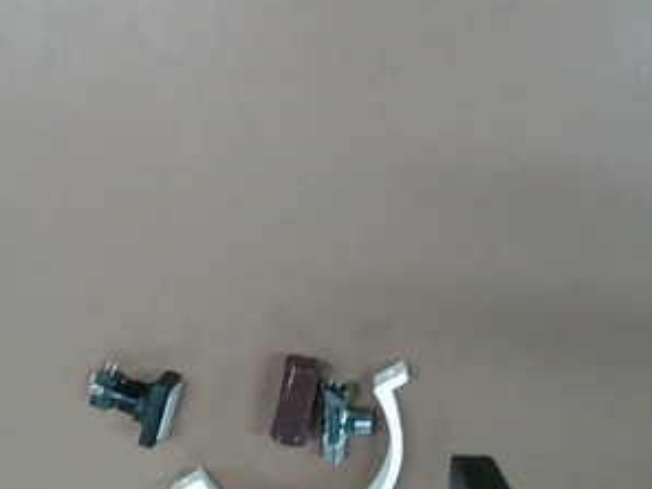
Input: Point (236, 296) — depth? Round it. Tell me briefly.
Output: Around 63 centimeters.
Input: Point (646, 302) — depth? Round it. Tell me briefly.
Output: Around 64 centimeters.
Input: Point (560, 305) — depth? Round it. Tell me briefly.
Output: Around 64 centimeters.
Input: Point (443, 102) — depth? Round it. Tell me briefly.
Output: Around 61 centimeters.
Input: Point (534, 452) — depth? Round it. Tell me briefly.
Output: Around 66 centimeters.
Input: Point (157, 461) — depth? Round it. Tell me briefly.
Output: Around 66 centimeters.
